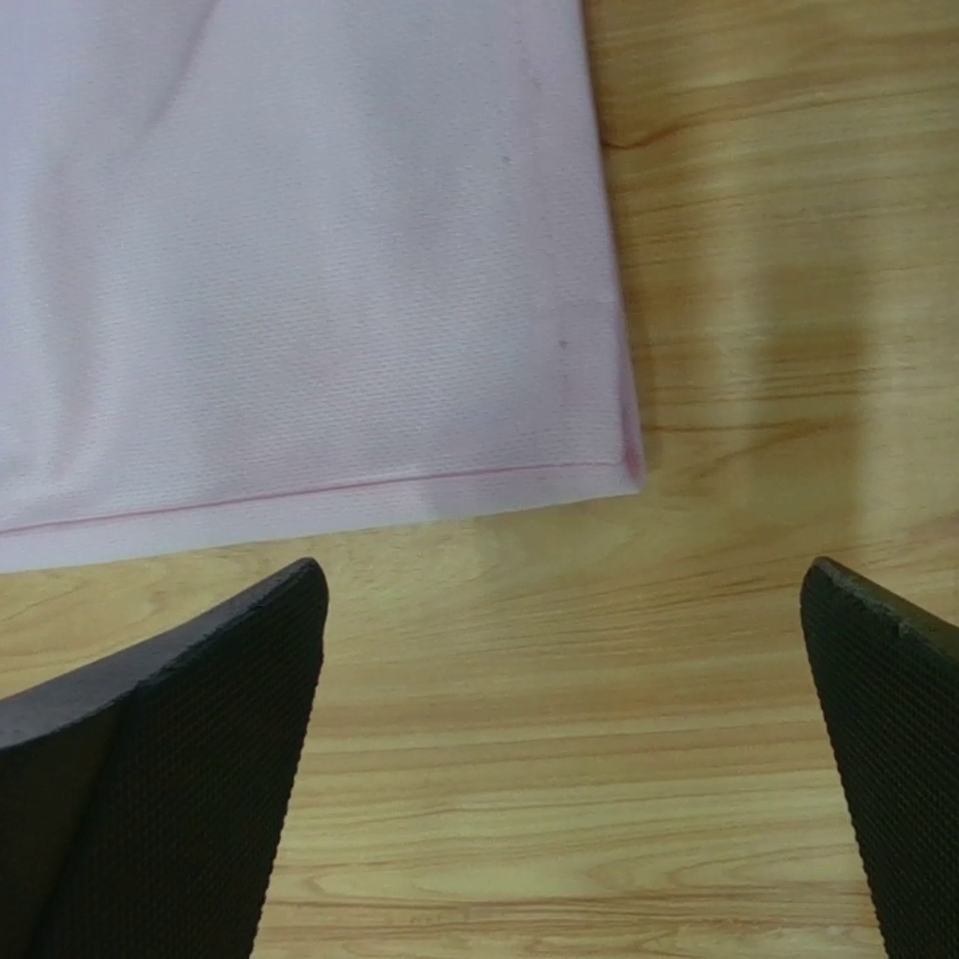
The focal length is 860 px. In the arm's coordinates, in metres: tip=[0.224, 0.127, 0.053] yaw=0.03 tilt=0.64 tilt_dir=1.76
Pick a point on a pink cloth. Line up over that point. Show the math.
Pink cloth: pixel (177, 288)
Going straight down, the gripper lands at: (594, 508)
Offset right in the picture ≈ -0.091 m
Offset up in the picture ≈ 0.049 m
Picture right, in the arm's axes = (cos(yaw), sin(yaw)) = (cos(0.03), sin(0.03)) = (1.000, 0.030)
Picture up, in the arm's axes = (-sin(yaw), cos(yaw)) = (-0.030, 1.000)
Move = offset right × picture right + offset up × picture up = -0.091 × (1.000, 0.030) + 0.049 × (-0.030, 1.000) = (-0.092, 0.046) m
New position = tip + move = (0.224, 0.127) + (-0.092, 0.046) = (0.132, 0.173) m
Distance to move = √((-0.092)² + 0.046²) = 0.103 m
Already lined up (within 0.02 m)? 0.103 ≥ 0.02, so no
